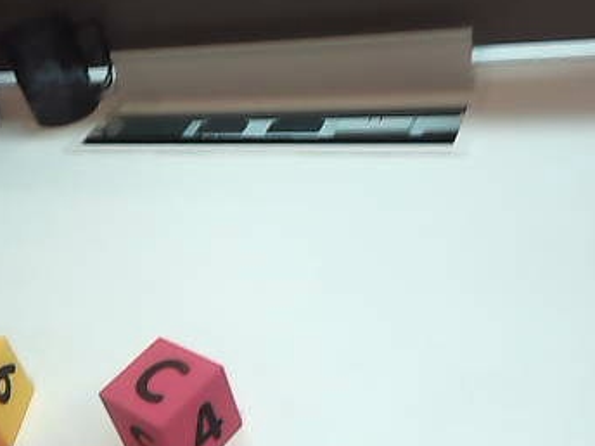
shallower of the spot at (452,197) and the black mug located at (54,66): the spot at (452,197)
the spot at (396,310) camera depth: 50.5 cm
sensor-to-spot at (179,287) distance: 56.5 cm
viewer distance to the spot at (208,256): 59.1 cm
